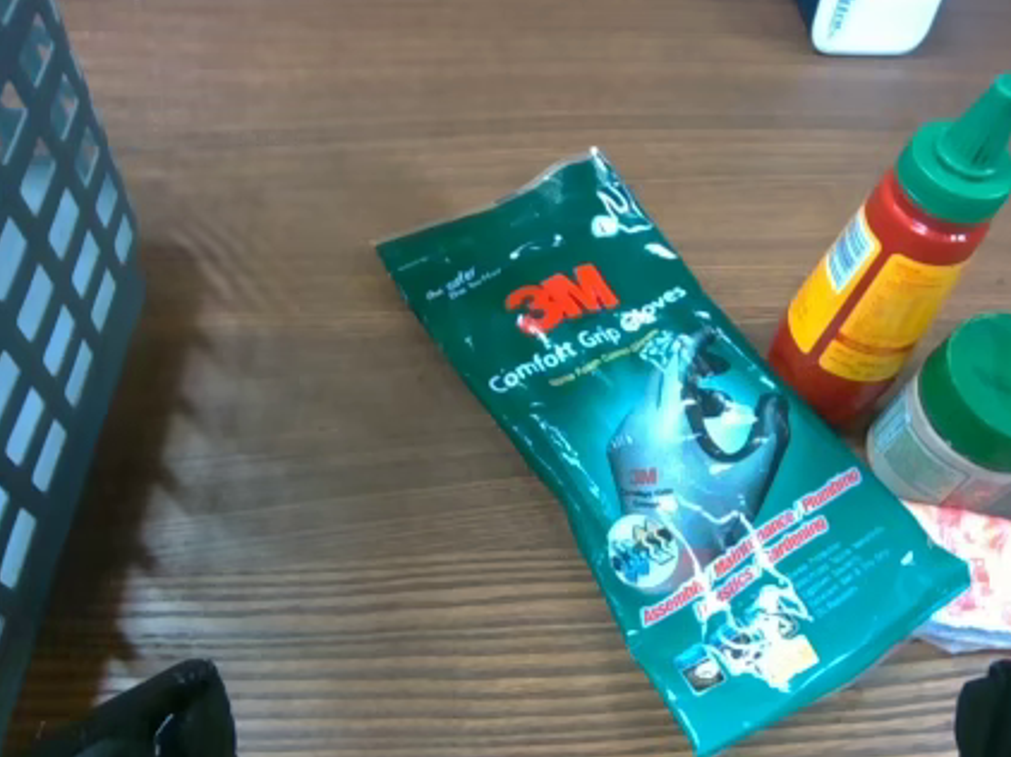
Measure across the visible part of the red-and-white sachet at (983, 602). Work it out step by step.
Real size ≈ 5.8 cm
Edges: (980, 516), (985, 650)
Apparent size = √((985 − 980)² + (650 − 516)²) = 134 px
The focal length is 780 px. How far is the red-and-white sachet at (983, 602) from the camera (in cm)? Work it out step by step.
Distance = focal length × real size / apparent size = 780 × 5.8 / 134 = 33.8 cm
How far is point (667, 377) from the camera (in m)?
0.368
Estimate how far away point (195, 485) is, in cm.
34.0
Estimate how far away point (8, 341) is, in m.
0.253
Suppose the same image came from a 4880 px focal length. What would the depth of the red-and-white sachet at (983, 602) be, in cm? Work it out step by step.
Distance = focal length × real size / apparent size = 4880 × 5.8 / 134 = 211.2 cm
